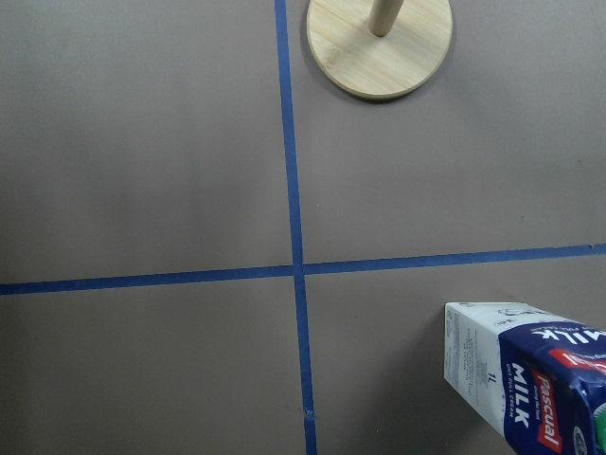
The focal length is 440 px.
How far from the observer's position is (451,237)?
15.58 inches

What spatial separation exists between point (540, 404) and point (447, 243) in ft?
0.537

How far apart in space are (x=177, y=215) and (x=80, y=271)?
102 millimetres

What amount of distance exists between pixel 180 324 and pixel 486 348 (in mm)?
256

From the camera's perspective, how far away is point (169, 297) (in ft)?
1.307

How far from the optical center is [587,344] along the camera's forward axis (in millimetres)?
259

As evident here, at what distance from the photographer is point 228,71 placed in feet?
1.281

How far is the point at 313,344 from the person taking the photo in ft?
1.312

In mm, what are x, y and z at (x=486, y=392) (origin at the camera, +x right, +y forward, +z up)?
(129, 311, -115)

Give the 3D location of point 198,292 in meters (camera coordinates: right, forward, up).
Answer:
(-0.095, 0.398, -0.056)

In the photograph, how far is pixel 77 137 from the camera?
1.290ft

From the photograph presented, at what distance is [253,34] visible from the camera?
38.9 centimetres

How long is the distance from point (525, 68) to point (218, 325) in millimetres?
358

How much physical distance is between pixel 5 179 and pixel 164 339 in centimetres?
20.3

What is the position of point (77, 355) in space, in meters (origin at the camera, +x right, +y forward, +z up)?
(-0.206, 0.400, -0.115)

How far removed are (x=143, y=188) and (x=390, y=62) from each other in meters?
0.244

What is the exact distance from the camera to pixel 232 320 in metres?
0.399

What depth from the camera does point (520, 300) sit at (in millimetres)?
398
